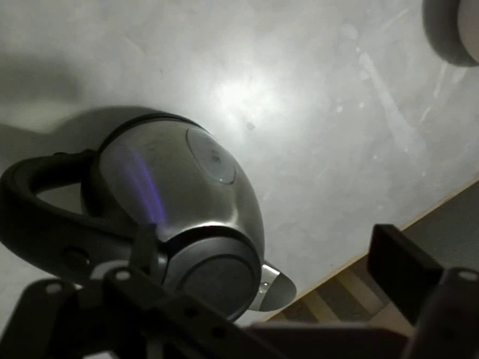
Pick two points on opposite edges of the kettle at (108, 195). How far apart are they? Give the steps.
Real span ≈ 18.6 cm
Edges: (5, 171), (263, 231)
Span in pixels = √((263 - 5)² + (231 - 171)²) = 265 px
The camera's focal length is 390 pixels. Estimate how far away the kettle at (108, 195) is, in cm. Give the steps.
Depth = focal length · real span / span in pixels = 390 · 18.6 / 265 = 27.4 cm
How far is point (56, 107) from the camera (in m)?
0.405
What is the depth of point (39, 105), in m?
0.401
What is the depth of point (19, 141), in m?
0.410
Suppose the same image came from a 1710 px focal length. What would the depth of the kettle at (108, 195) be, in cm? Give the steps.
Depth = focal length · real span / span in pixels = 1710 · 18.6 / 265 = 120.0 cm
